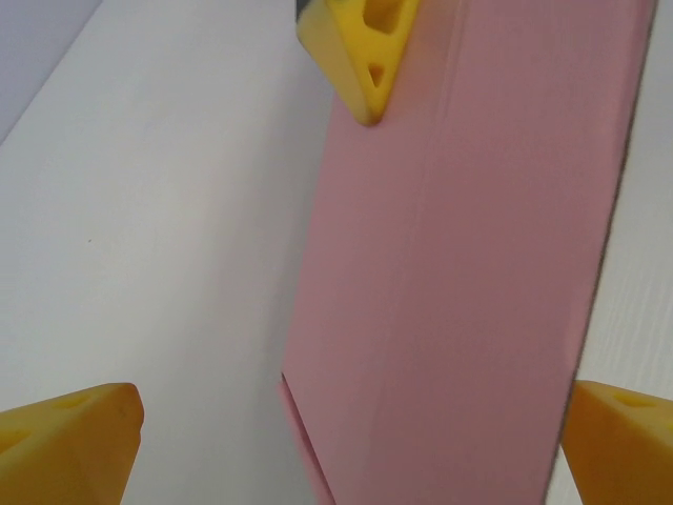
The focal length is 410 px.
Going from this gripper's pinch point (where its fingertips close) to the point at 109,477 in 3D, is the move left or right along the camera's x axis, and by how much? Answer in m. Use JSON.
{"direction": "left", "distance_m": 0.049}

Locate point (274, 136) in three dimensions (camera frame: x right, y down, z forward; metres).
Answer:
(-0.044, -0.089, 0.314)

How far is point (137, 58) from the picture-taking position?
411 millimetres

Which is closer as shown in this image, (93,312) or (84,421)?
(84,421)

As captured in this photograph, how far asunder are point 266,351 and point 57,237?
234 mm

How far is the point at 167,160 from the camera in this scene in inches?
13.56

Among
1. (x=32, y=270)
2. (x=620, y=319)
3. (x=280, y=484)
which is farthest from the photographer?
(x=32, y=270)

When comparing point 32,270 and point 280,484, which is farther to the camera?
point 32,270

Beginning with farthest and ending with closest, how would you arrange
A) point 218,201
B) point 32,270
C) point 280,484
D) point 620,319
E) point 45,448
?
1. point 32,270
2. point 218,201
3. point 280,484
4. point 620,319
5. point 45,448

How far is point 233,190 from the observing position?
0.308m

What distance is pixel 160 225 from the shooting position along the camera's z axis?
0.320 m

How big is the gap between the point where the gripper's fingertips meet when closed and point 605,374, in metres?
0.161

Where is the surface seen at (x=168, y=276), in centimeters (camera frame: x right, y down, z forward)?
(-11.9, 1.7, 29.8)

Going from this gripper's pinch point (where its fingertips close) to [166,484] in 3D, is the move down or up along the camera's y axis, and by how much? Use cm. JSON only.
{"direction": "down", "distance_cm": 10.2}

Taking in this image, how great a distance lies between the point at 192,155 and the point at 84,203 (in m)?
0.111

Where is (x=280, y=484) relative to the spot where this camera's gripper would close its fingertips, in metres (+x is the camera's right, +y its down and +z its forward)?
(-0.030, 0.090, 0.127)

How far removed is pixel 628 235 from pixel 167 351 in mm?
280

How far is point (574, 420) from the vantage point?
0.291ft

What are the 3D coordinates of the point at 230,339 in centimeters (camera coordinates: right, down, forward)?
(-6.5, 5.5, 26.3)

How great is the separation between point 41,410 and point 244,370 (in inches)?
7.05

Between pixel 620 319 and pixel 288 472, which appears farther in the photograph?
pixel 288 472

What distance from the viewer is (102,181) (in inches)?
14.23

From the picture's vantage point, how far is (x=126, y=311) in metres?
0.299

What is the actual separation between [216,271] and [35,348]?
16.3cm

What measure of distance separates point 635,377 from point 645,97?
0.512 ft

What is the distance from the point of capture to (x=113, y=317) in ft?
0.988

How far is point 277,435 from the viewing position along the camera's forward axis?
23.0 cm
